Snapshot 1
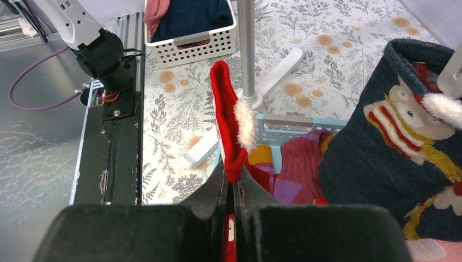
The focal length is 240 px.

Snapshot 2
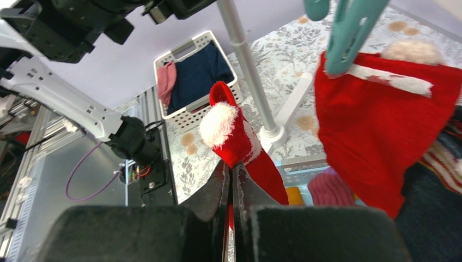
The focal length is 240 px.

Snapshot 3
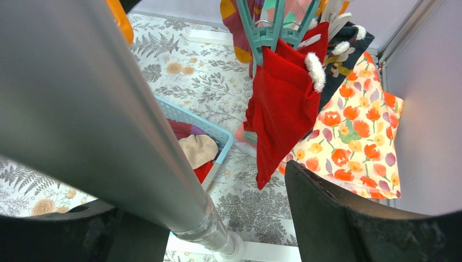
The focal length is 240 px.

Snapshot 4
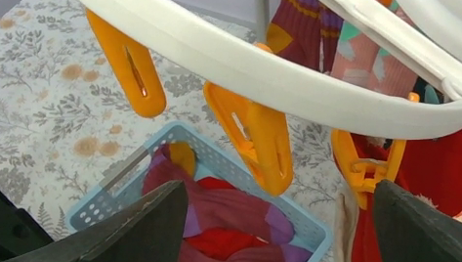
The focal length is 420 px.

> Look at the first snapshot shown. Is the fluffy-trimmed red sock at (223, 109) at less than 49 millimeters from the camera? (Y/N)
N
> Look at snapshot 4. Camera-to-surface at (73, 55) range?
Roughly 870 millimeters
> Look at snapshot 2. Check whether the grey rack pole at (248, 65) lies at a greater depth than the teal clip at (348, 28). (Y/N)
Y
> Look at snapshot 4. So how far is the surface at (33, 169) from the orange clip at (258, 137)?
Roughly 668 millimeters
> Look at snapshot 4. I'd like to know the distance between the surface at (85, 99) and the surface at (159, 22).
Roughly 727 millimeters
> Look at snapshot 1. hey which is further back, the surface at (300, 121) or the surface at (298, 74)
The surface at (298, 74)
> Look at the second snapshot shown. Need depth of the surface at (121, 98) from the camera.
Roughly 832 millimeters
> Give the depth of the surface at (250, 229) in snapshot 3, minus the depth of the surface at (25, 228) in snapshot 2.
-203 millimeters
